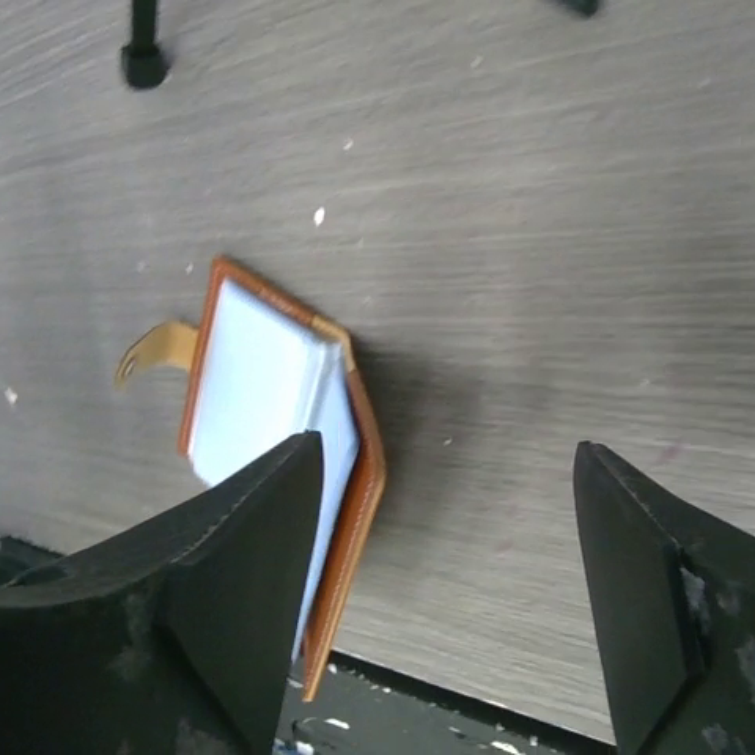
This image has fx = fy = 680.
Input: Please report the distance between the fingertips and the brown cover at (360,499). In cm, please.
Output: 6 cm.
